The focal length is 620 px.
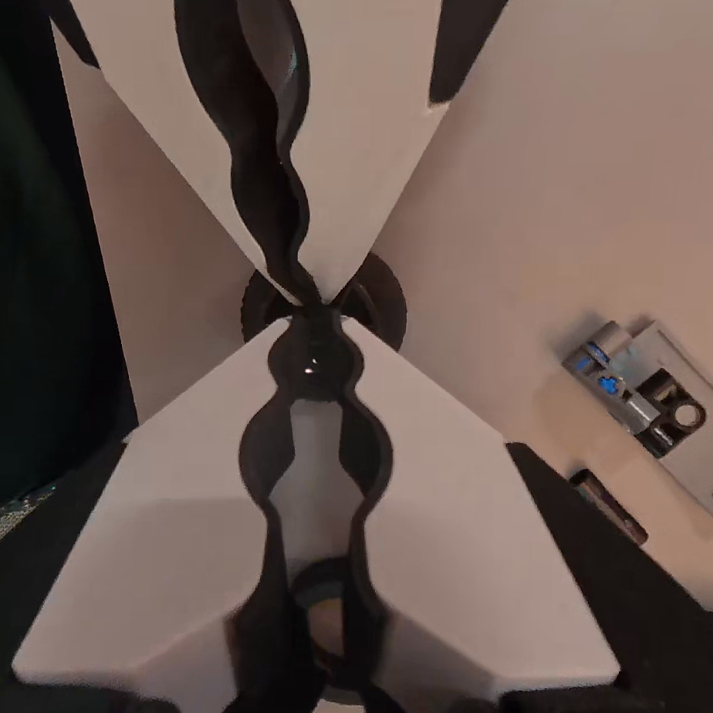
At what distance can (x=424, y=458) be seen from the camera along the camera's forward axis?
9.2 centimetres

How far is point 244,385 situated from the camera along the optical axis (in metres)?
0.105

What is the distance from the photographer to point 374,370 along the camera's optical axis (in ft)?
0.366

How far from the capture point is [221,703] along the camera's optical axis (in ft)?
0.234

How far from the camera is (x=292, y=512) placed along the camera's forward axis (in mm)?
188

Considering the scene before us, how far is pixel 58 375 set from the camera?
10.67 inches

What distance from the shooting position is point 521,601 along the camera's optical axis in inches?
2.80

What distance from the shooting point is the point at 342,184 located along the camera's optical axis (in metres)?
0.108

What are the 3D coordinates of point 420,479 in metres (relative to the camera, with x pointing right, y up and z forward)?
(0.008, -0.018, 0.088)

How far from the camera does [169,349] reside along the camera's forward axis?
182 mm

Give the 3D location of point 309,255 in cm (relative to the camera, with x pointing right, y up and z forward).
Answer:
(-1.1, 1.9, 12.5)
